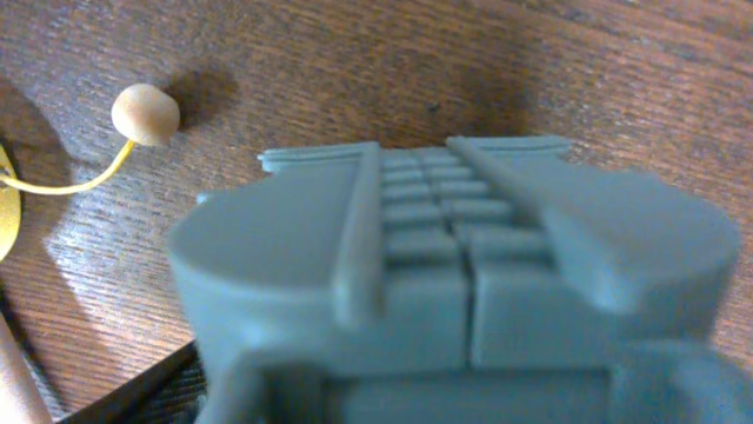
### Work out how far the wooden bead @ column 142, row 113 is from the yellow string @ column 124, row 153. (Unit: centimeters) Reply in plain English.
The direct distance between the wooden bead @ column 142, row 113 and the yellow string @ column 124, row 153 works out to 1.2 centimetres.

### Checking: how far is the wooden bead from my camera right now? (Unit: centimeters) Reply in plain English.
The distance between the lens and the wooden bead is 7.6 centimetres.

